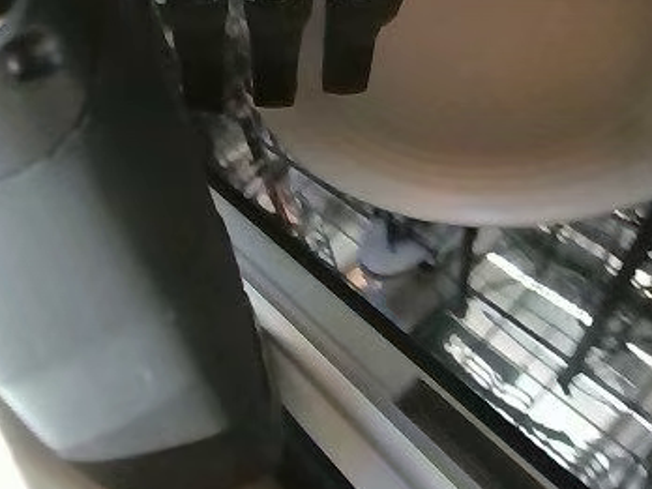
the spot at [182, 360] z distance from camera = 74 millimeters
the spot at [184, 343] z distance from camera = 73 millimeters
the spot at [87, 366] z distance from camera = 69 millimeters
